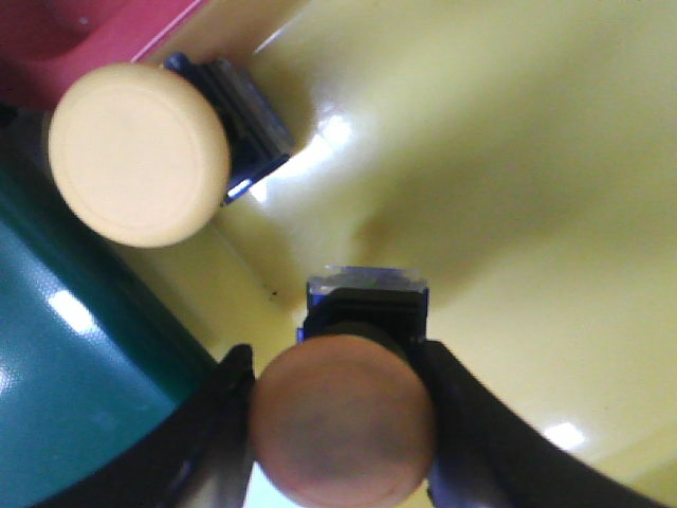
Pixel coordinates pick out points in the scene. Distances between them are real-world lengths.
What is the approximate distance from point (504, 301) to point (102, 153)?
0.14 meters

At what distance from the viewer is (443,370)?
98 millimetres

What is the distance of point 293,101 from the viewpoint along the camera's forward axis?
18.3 centimetres

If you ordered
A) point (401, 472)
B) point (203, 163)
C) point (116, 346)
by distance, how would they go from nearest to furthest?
point (401, 472), point (203, 163), point (116, 346)

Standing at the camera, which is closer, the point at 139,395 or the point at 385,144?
the point at 139,395

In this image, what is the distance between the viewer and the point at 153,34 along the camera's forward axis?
150mm

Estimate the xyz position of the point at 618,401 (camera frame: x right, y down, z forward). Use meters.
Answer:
(0.109, 0.062, 0.203)

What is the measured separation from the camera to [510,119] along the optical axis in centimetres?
17.8

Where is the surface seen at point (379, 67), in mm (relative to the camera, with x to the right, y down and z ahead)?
(15, -59, 178)

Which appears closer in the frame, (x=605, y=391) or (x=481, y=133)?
(x=481, y=133)

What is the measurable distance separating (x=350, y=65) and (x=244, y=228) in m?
0.07

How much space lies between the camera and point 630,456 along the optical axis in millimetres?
209

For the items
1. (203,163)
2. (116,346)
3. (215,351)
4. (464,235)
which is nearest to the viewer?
(203,163)

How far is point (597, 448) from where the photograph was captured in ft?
0.69

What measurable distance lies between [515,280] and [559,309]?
19 millimetres

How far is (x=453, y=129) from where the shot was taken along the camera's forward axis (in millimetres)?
181

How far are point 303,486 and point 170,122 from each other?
76 millimetres

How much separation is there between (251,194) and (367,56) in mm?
64

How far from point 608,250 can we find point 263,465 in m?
0.15

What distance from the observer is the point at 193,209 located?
117 millimetres

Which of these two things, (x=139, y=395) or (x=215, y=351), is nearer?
(x=139, y=395)

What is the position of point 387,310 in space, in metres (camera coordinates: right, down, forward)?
(0.012, 0.016, 0.118)

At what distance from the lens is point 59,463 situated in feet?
0.48
